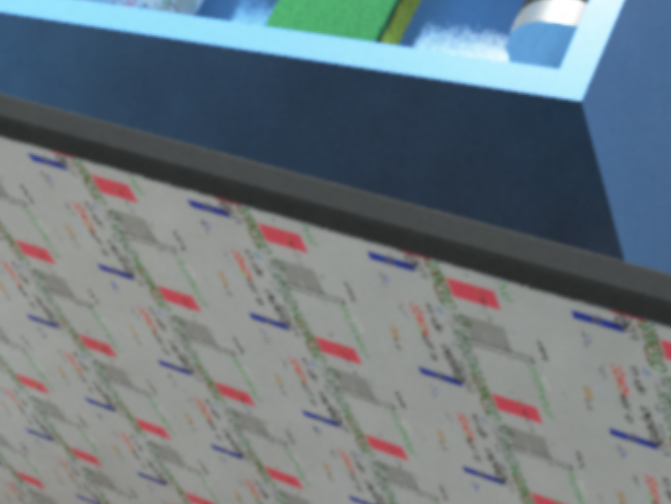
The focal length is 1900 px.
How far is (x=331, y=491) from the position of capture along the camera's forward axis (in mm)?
601

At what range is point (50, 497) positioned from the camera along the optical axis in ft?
2.54

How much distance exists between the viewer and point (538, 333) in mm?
444

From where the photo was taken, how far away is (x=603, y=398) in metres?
0.46
